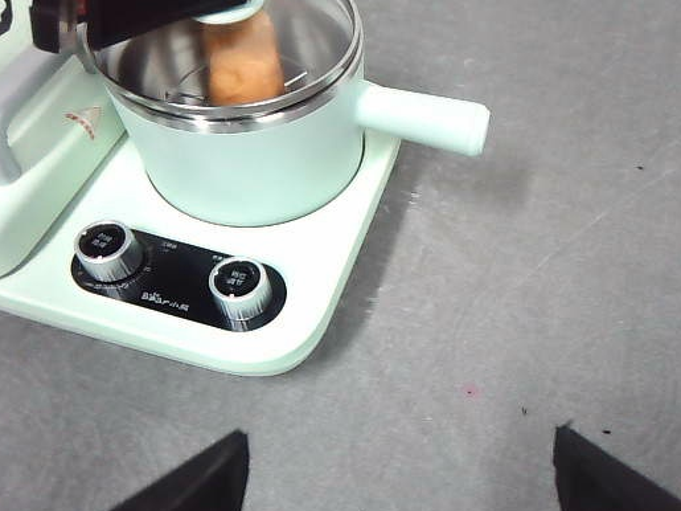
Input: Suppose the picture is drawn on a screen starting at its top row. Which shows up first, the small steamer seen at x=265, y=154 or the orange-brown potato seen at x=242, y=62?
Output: the orange-brown potato
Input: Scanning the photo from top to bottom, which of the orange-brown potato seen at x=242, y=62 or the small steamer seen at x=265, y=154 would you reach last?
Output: the small steamer
